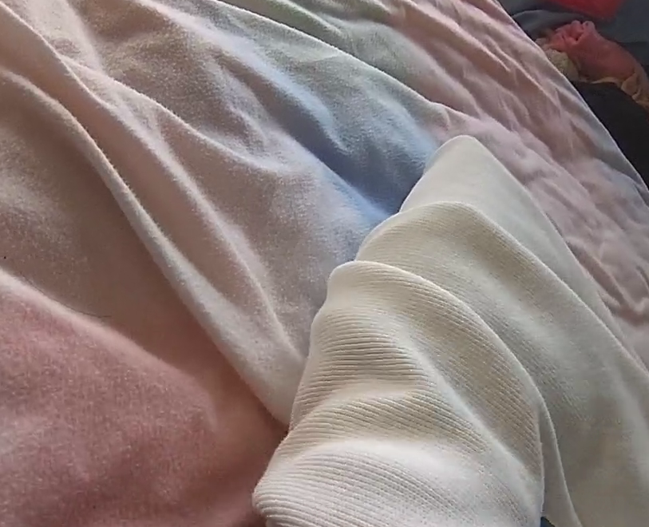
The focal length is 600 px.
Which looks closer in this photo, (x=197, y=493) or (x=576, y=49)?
(x=197, y=493)

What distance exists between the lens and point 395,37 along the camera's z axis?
383 mm

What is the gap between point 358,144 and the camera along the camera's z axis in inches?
11.15

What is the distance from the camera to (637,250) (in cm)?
54.9

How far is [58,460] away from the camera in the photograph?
0.417 feet

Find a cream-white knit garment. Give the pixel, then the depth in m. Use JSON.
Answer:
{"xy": [449, 341], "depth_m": 0.131}

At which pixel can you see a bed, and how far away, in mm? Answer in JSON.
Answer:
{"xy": [9, 229], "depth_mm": 145}

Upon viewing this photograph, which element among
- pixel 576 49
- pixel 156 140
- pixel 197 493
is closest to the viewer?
pixel 197 493

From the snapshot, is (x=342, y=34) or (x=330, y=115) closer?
(x=330, y=115)

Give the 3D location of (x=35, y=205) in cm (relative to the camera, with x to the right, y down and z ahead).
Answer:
(-8.0, -1.9, 15.1)

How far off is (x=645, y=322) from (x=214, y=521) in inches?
18.09

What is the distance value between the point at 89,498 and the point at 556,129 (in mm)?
518

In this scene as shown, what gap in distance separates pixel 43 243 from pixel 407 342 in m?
0.101

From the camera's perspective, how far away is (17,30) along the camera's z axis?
0.160m

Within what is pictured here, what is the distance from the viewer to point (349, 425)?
119mm

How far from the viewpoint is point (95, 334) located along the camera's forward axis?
0.492 ft

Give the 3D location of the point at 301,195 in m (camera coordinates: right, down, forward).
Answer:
(-0.009, -0.026, 0.230)

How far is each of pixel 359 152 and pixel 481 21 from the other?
296 millimetres

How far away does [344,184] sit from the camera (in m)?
0.266
